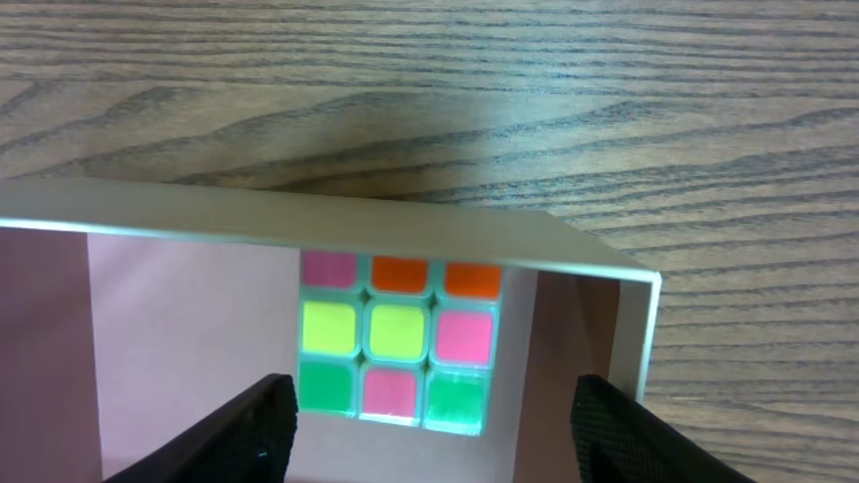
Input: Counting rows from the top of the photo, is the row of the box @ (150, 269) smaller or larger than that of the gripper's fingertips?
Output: smaller
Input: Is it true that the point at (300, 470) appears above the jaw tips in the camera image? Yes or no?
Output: no
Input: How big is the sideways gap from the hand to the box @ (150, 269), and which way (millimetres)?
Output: 113 millimetres to the left
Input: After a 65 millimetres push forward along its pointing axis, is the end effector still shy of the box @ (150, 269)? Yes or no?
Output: yes
